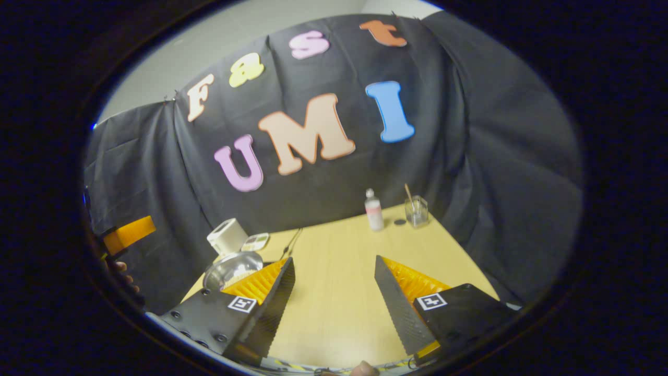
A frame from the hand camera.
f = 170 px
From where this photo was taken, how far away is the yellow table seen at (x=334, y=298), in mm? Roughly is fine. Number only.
357

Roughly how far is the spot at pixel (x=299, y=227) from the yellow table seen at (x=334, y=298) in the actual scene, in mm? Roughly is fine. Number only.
557

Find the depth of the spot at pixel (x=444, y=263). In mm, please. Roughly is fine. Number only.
350

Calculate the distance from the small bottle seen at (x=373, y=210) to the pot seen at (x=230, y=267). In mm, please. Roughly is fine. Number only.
625

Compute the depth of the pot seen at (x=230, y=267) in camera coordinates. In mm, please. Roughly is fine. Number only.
505

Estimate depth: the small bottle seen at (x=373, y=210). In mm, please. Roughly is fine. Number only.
614

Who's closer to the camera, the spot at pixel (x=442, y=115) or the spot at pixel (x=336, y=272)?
spot at pixel (x=336, y=272)

